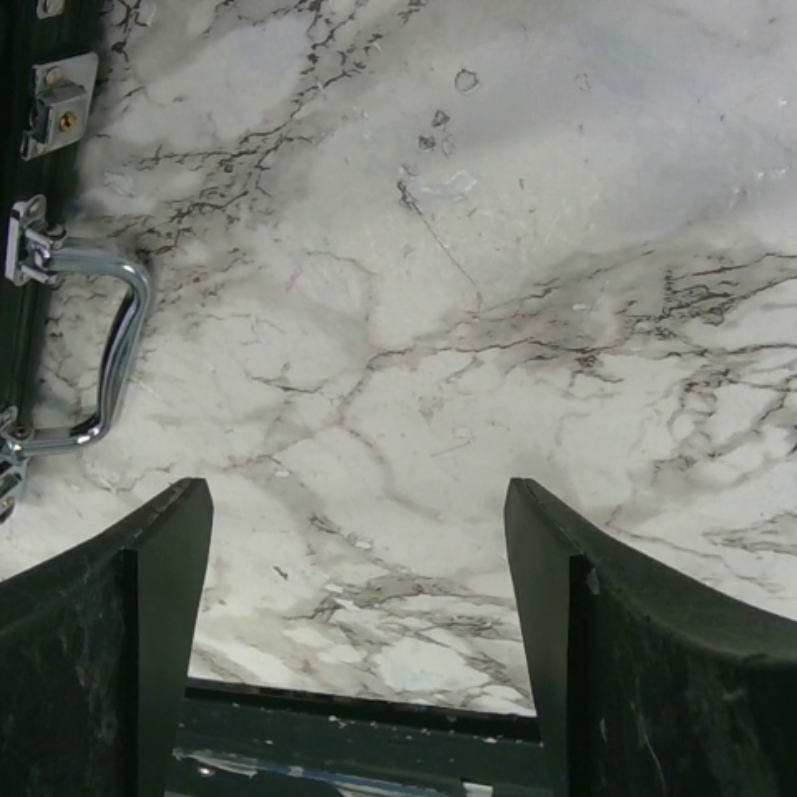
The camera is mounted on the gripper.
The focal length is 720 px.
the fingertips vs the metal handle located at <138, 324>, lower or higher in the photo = lower
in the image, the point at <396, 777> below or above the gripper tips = below
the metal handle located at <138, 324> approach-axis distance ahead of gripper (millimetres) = 105
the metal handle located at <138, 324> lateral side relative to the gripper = left
